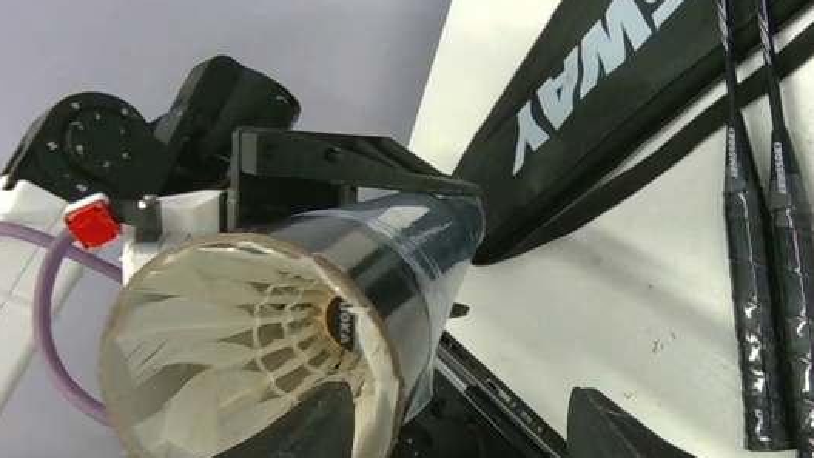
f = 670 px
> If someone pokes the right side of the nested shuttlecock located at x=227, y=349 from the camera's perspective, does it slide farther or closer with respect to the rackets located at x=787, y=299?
farther
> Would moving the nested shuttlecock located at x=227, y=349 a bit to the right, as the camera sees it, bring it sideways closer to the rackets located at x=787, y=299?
yes
